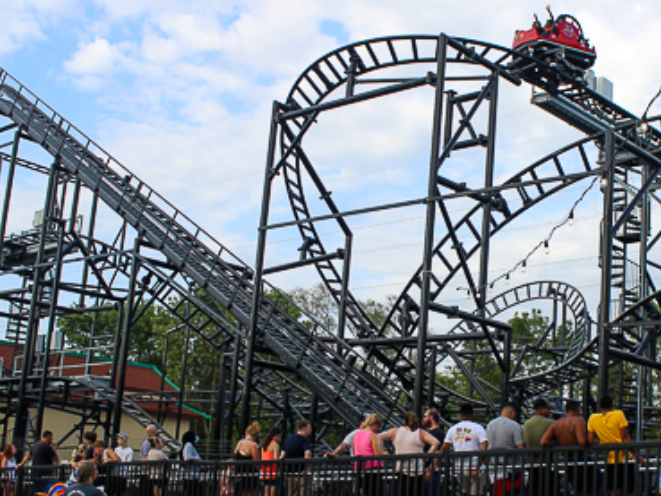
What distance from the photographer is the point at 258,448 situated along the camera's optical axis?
1648 centimetres

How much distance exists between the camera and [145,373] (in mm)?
54960

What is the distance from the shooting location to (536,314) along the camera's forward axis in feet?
218

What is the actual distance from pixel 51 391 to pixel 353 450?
68.3 feet

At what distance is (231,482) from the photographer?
563 inches

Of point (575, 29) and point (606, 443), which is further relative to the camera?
point (575, 29)

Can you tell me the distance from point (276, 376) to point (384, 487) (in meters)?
20.1

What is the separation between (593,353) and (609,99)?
7.59 m

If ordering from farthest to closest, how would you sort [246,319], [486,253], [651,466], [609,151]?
[246,319] → [486,253] → [609,151] → [651,466]

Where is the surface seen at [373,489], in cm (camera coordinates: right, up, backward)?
(55, -308, -1244)

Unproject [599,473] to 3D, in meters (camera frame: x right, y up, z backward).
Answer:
(3.02, -2.54, -10.78)

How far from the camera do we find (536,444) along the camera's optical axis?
39.3ft

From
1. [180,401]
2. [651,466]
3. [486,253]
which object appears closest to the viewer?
[651,466]

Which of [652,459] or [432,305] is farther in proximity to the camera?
[432,305]

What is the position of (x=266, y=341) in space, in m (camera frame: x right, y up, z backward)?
(-1.58, -2.32, -24.70)

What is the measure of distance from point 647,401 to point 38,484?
73.1 ft

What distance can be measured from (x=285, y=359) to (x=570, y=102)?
10357mm

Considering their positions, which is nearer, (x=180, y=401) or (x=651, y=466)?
(x=651, y=466)

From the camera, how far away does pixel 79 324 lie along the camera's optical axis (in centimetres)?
7311

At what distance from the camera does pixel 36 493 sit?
51.5ft

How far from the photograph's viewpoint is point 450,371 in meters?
74.8

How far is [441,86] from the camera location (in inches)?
826

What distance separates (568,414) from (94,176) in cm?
2409
